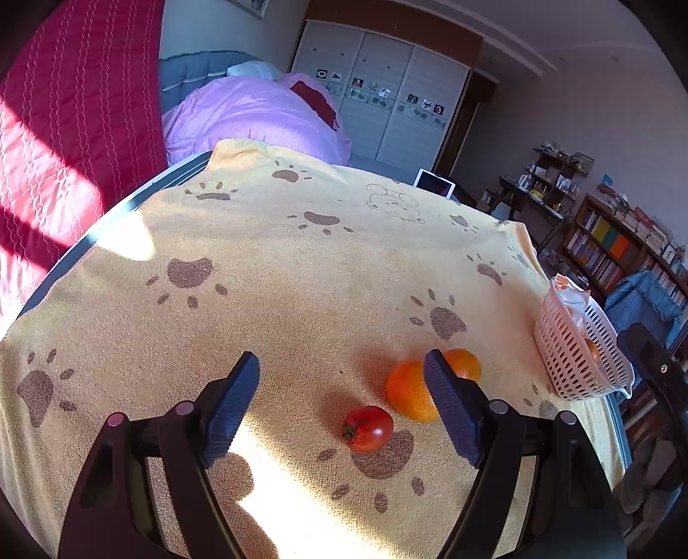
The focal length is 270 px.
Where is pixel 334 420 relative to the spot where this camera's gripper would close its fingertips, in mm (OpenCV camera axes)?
(-4, 49, 17)

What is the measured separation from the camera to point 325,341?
19.0 cm

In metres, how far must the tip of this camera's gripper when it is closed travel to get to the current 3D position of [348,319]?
0.082

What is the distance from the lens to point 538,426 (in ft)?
0.199

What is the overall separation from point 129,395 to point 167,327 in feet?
0.193

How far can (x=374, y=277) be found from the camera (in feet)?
0.837

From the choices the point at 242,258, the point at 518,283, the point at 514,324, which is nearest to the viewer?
the point at 242,258

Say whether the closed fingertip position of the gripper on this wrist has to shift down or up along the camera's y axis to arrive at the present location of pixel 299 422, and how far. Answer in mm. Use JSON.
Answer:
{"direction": "down", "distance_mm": 48}

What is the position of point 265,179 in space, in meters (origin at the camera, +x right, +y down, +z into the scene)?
(-0.114, -0.156, 0.365)

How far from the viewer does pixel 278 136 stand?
85.0 centimetres

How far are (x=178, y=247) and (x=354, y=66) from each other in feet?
12.470

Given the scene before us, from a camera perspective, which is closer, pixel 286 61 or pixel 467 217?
pixel 467 217

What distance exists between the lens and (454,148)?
4.665 m

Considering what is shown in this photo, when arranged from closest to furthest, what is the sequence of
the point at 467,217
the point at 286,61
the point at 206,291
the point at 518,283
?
the point at 206,291 → the point at 518,283 → the point at 467,217 → the point at 286,61

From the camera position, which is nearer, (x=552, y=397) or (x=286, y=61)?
(x=552, y=397)

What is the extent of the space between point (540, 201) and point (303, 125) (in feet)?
7.666

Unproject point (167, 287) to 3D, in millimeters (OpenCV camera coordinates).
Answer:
(-140, 3, 181)

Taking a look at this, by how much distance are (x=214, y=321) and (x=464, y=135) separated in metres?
5.927

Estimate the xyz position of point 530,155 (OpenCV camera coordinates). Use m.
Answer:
(2.502, -1.701, 2.537)

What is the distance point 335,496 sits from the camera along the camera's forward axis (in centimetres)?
11.1

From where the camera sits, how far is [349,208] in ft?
1.176

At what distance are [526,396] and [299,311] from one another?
0.762 feet

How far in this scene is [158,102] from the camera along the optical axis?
2.120 ft

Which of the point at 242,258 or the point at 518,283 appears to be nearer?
the point at 242,258

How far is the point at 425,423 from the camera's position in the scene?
6.29 inches

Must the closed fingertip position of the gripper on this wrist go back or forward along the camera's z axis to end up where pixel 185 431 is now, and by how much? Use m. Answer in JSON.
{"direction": "back", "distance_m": 0.072}

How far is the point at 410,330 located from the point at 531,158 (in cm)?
373.0
